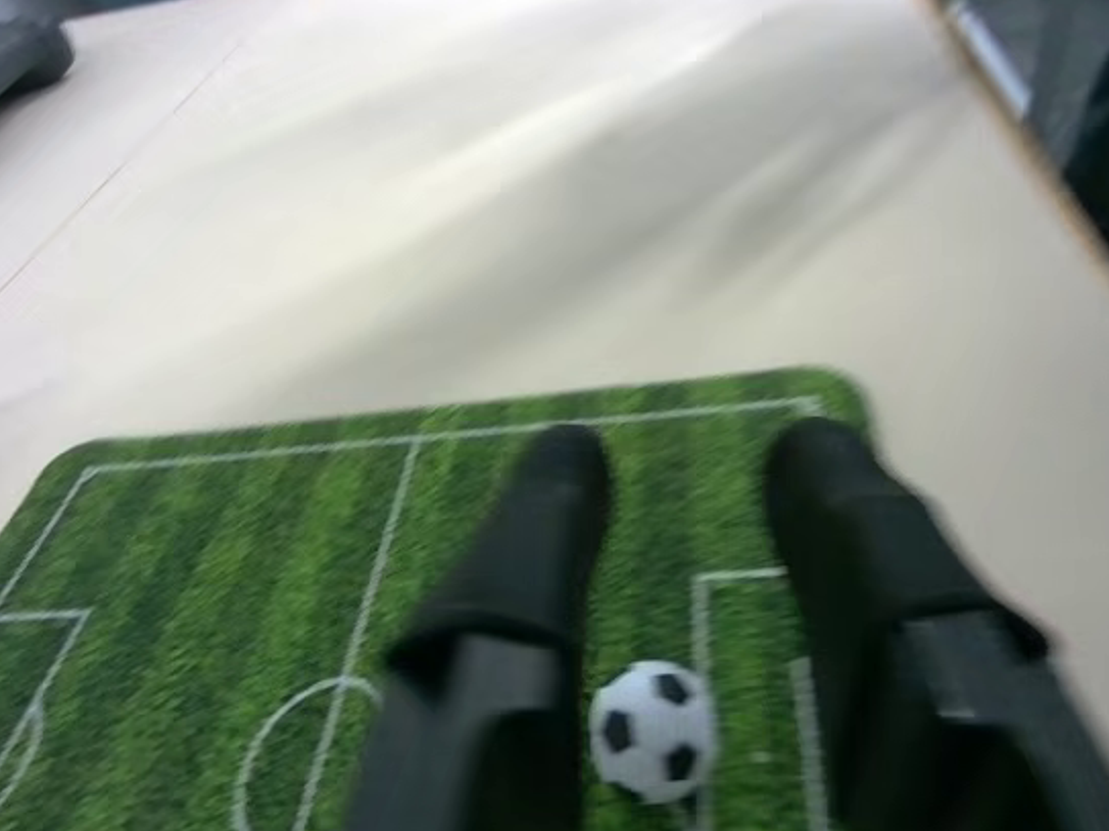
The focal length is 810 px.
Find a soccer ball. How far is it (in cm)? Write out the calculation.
Location: (652, 717)
Endpoints: (647, 661), (659, 804)
Size in the image = √((659 − 647)² + (804 − 661)²) = 144 px
Physical size ≈ 2.3 cm
Depth = focal length × physical size ÷ size in the image = 810 × 2.3 ÷ 144 = 12.9 cm
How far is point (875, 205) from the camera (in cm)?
28.1
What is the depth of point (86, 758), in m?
0.178
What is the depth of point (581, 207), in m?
0.317
